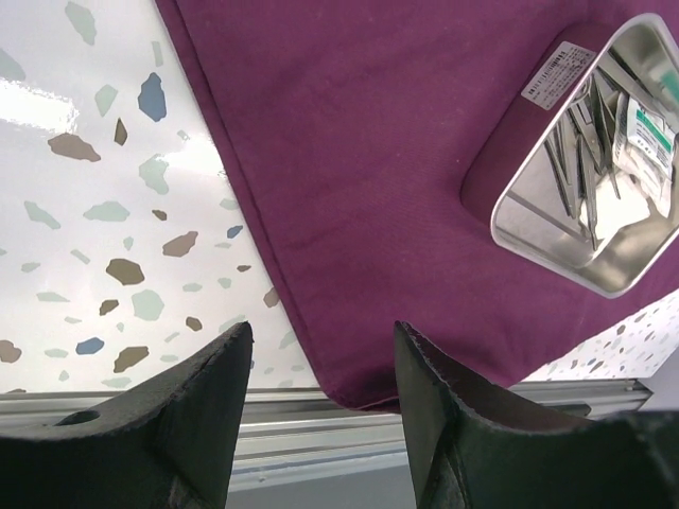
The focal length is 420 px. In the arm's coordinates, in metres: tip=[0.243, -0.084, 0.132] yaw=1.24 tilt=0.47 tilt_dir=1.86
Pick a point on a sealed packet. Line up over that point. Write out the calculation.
Sealed packet: at (647, 132)
Going straight down, the gripper lands at: (252, 197)
Offset right in the image: about 0.314 m
Offset up in the image: about 0.010 m
Image right, in the arm's axes = (cos(yaw), sin(yaw)) = (cos(1.24), sin(1.24)) = (0.325, 0.946)
Image up, in the arm's axes = (-sin(yaw), cos(yaw)) = (-0.946, 0.325)
Move = offset right * image right + offset up * image up = 0.314 * (0.325, 0.946) + 0.010 * (-0.946, 0.325) = (0.093, 0.300) m
New position = tip + move = (0.243, -0.084) + (0.093, 0.300) = (0.336, 0.216) m
Length of the move = sqrt(0.093^2 + 0.300^2) = 0.314 m
Lined up already (within 0.02 m)? 0.314 >= 0.02, so no
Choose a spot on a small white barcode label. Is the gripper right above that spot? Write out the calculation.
Small white barcode label: at (557, 74)
Going straight down, the gripper lands at: (252, 197)
Offset right in the image: about 0.193 m
Offset up in the image: about 0.059 m
Image right, in the arm's axes = (cos(yaw), sin(yaw)) = (cos(1.24), sin(1.24)) = (0.325, 0.946)
Image up, in the arm's axes = (-sin(yaw), cos(yaw)) = (-0.946, 0.325)
Move = offset right * image right + offset up * image up = 0.193 * (0.325, 0.946) + 0.059 * (-0.946, 0.325) = (0.007, 0.202) m
New position = tip + move = (0.243, -0.084) + (0.007, 0.202) = (0.250, 0.118) m
Length of the move = sqrt(0.007^2 + 0.202^2) = 0.202 m
Lined up (within 0.02 m)? 0.202 >= 0.02, so no
